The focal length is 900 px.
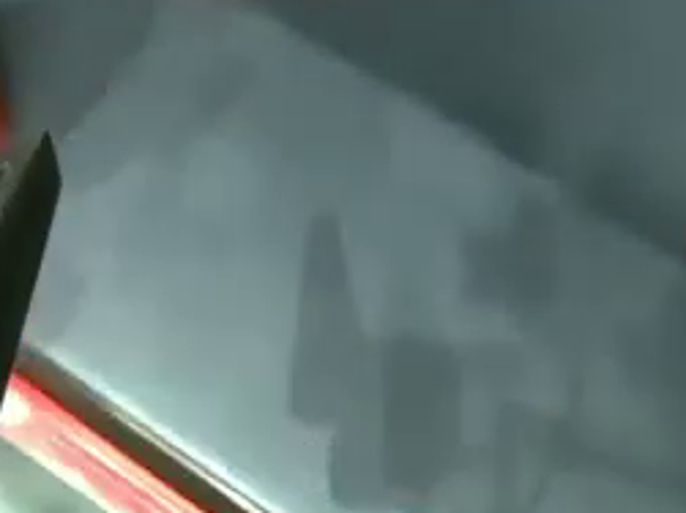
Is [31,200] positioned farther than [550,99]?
No

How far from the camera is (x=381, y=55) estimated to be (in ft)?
1.110

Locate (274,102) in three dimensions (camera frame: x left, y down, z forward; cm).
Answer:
(2.6, -5.9, 33.1)

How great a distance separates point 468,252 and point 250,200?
0.264 feet

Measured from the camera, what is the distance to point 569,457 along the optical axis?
0.984 ft

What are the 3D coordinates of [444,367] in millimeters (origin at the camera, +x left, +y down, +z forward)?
(-34, 37, 307)

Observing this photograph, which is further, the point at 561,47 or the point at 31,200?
the point at 561,47

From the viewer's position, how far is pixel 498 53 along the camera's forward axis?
34.1cm

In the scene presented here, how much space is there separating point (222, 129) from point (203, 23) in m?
0.045

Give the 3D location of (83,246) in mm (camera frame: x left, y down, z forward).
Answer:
(91, -4, 313)

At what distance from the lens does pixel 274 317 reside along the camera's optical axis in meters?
0.309

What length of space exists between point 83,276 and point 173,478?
7.5cm

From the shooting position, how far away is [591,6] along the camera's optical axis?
348 mm

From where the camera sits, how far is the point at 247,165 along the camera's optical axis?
1.063 feet

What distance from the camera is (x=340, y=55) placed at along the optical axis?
1.108 feet

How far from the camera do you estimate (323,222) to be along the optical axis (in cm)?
31.9

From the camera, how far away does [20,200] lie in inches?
4.23

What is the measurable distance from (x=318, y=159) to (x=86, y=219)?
86 millimetres

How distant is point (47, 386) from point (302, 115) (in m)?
0.131

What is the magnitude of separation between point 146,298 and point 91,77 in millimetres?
88
